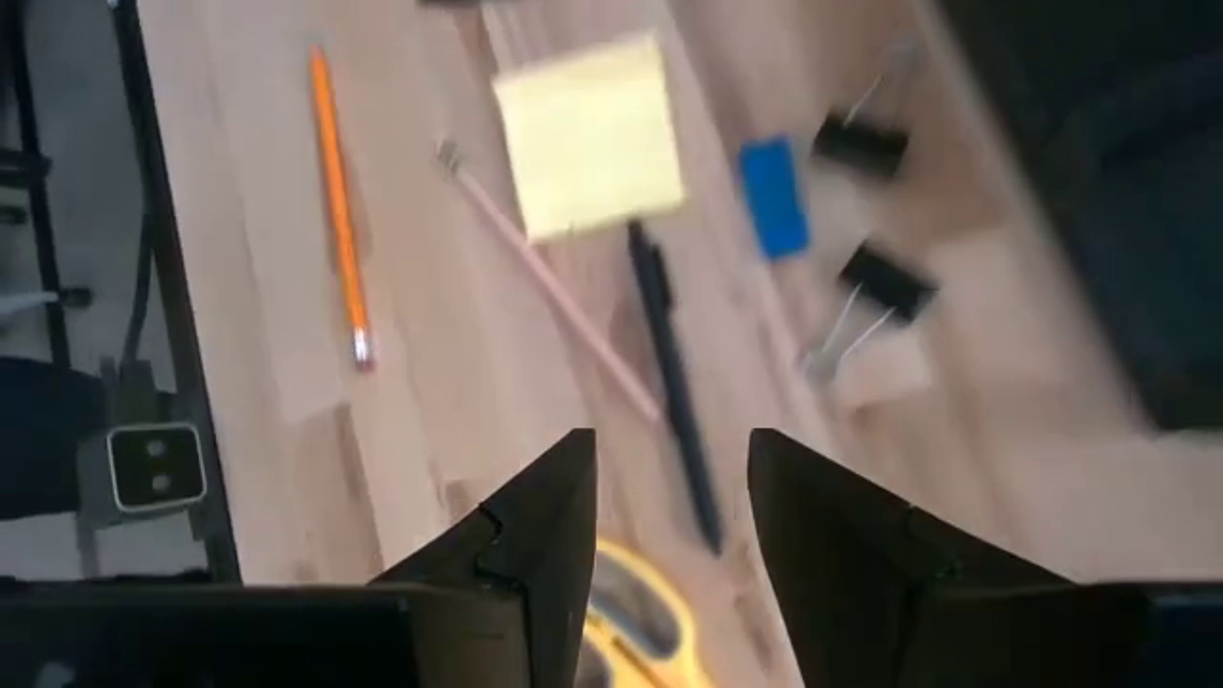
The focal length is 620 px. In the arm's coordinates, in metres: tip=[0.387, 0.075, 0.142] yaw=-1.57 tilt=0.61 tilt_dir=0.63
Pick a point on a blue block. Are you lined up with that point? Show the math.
Blue block: at (767, 155)
Spot straight below the gripper: (792, 434)
Gap right in the image ≈ -0.006 m
Gap up in the image ≈ 0.114 m
Image right, in the arm's axes = (cos(yaw), sin(yaw)) = (cos(-1.57), sin(-1.57)) = (0.001, -1.000)
Image up, in the arm's axes = (-sin(yaw), cos(yaw)) = (1.000, 0.001)
Move = gap right × image right + gap up × image up = -0.006 × (0.001, -1.000) + 0.114 × (1.000, 0.001) = (0.114, 0.006) m
Goal = tip + move = (0.387, 0.075) + (0.114, 0.006) = (0.501, 0.081) m
Length of the move = √(0.114² + 0.006²) = 0.114 m
Lined up (within 0.02 m)? 0.114 ≥ 0.02, so no
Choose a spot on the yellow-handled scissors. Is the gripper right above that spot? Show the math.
Yellow-handled scissors: at (618, 629)
Spot straight below the gripper: (792, 434)
Gap right in the image ≈ -0.073 m
Gap up in the image ≈ -0.082 m
Image right, in the arm's axes = (cos(yaw), sin(yaw)) = (cos(-1.57), sin(-1.57)) = (0.001, -1.000)
Image up, in the arm's axes = (-sin(yaw), cos(yaw)) = (1.000, 0.001)
Move = gap right × image right + gap up × image up = -0.073 × (0.001, -1.000) + (-0.082) × (1.000, 0.001) = (-0.082, 0.073) m
Goal = tip + move = (0.387, 0.075) + (-0.082, 0.073) = (0.305, 0.148) m
Length of the move = √((-0.082)² + 0.073²) = 0.110 m
Lined up (within 0.02 m)? 0.110 ≥ 0.02, so no
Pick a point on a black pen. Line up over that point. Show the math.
Black pen: at (643, 249)
Spot straight below the gripper: (792, 434)
Gap right in the image ≈ -0.059 m
Gap up in the image ≈ 0.079 m
Image right, in the arm's axes = (cos(yaw), sin(yaw)) = (cos(-1.57), sin(-1.57)) = (0.001, -1.000)
Image up, in the arm's axes = (-sin(yaw), cos(yaw)) = (1.000, 0.001)
Move = gap right × image right + gap up × image up = -0.059 × (0.001, -1.000) + 0.079 × (1.000, 0.001) = (0.079, 0.059) m
Goal = tip + move = (0.387, 0.075) + (0.079, 0.059) = (0.466, 0.134) m
Length of the move = √(0.079² + 0.059²) = 0.099 m
Lined up to begin with (within 0.02 m)? 0.099 ≥ 0.02, so no
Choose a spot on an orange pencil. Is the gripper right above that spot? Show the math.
Orange pencil: at (325, 102)
Spot straight below the gripper: (792, 434)
Gap right in the image ≈ -0.240 m
Gap up in the image ≈ 0.177 m
Image right, in the arm's axes = (cos(yaw), sin(yaw)) = (cos(-1.57), sin(-1.57)) = (0.001, -1.000)
Image up, in the arm's axes = (-sin(yaw), cos(yaw)) = (1.000, 0.001)
Move = gap right × image right + gap up × image up = -0.240 × (0.001, -1.000) + 0.177 × (1.000, 0.001) = (0.177, 0.240) m
Goal = tip + move = (0.387, 0.075) + (0.177, 0.240) = (0.564, 0.315) m
Length of the move = √(0.177² + 0.240²) = 0.298 m
Lined up (within 0.02 m)? 0.298 ≥ 0.02, so no
